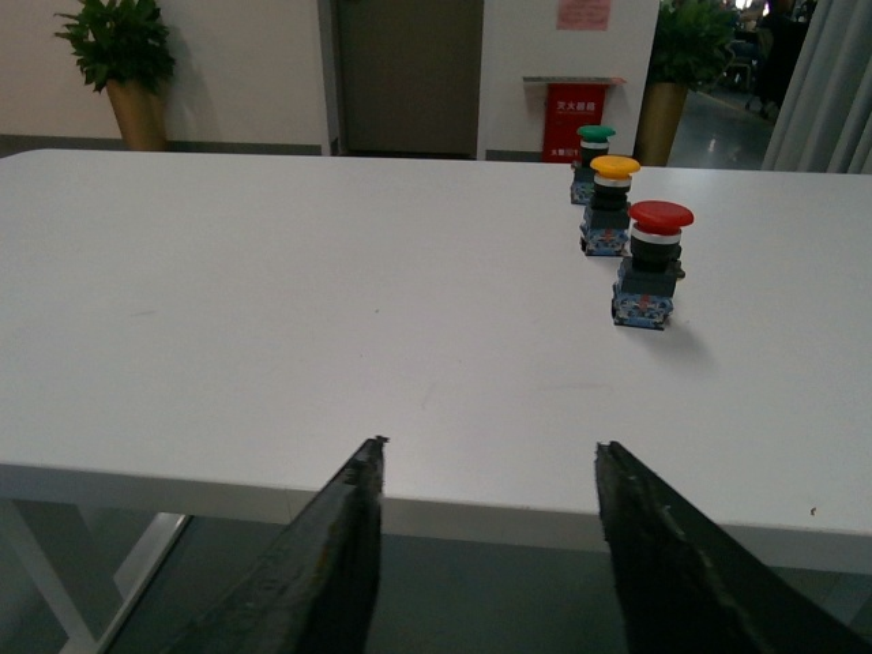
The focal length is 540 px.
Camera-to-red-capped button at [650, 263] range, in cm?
34.0 cm
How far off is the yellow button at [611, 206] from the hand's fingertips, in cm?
39.6 cm
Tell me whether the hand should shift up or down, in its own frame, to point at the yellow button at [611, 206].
down
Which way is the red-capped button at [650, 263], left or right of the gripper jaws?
right
